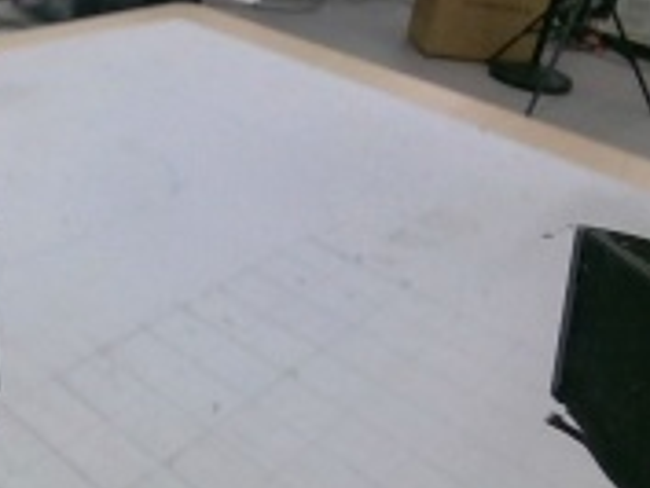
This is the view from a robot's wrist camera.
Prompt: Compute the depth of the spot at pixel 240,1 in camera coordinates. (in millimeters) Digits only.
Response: 3053

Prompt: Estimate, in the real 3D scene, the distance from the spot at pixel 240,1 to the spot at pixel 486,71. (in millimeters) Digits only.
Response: 963

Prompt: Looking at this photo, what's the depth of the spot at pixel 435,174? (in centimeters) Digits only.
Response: 42.9

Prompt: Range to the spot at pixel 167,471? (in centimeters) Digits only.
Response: 22.0

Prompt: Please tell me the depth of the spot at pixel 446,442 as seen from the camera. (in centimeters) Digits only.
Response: 25.5

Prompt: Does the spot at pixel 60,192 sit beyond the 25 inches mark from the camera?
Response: No.

